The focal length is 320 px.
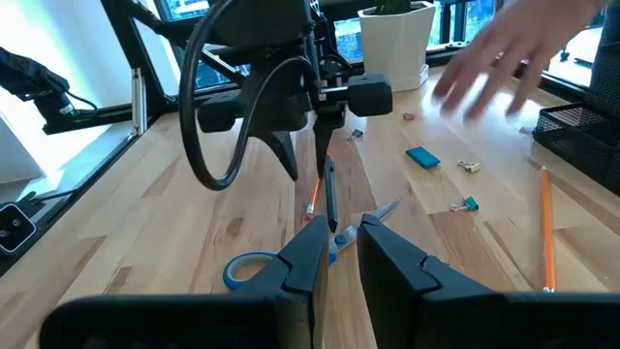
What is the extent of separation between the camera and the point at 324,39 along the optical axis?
2.339 feet

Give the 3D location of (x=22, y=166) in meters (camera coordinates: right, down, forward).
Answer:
(-2.088, -0.077, 2.211)

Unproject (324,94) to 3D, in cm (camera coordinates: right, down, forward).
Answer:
(0.6, -7.9, 30.3)

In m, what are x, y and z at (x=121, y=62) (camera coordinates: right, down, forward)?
(-1.781, -1.039, 2.840)

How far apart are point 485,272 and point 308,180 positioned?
22.5 centimetres

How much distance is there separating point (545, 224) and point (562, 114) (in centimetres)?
19.2

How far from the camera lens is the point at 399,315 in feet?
0.221

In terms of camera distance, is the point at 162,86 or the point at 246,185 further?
the point at 162,86

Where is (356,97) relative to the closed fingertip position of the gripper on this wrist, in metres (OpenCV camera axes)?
(0.025, -0.093, 0.185)

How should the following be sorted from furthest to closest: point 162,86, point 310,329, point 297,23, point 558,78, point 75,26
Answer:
point 75,26, point 162,86, point 558,78, point 297,23, point 310,329

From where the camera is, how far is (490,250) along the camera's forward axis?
27.2 cm

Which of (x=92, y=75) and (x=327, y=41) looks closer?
(x=327, y=41)

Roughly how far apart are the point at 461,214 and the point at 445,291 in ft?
0.928

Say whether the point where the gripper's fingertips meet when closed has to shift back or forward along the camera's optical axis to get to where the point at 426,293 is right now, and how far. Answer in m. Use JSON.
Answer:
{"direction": "back", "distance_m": 0.051}

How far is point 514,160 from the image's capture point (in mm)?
377

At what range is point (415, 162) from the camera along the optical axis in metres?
0.410

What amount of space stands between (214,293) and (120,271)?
0.114m

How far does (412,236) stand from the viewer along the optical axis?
0.300m

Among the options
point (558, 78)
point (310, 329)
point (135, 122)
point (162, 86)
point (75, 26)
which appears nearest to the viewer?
point (310, 329)

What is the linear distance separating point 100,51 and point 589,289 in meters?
3.443

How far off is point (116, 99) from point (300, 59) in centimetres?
321.9

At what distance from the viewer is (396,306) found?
69mm

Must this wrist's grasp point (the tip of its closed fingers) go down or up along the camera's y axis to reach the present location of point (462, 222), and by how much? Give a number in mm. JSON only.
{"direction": "down", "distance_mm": 25}

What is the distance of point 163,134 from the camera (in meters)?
0.647

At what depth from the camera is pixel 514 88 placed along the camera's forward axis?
558 millimetres

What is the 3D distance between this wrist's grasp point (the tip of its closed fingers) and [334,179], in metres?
0.293

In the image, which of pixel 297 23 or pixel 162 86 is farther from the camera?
pixel 162 86
